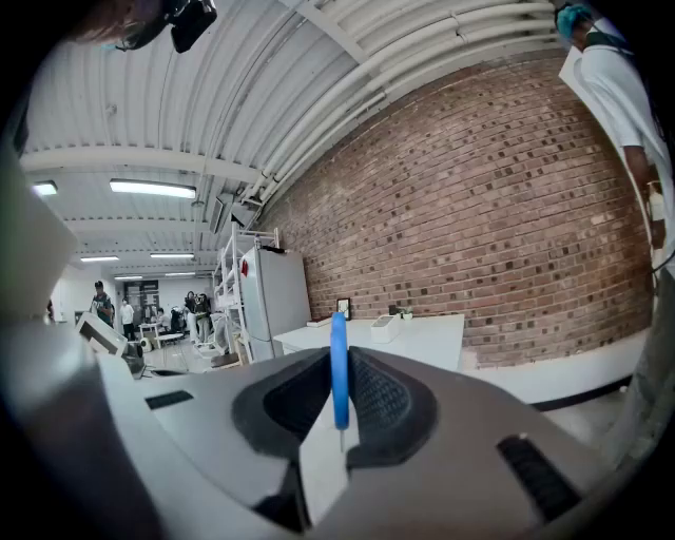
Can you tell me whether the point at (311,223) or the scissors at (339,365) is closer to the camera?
the scissors at (339,365)
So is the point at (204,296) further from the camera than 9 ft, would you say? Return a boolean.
true
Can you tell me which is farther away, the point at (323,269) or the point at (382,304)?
the point at (323,269)
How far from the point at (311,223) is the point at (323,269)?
1.9 ft
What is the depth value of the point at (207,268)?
14.0 ft
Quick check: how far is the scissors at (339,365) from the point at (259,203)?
9.3 ft
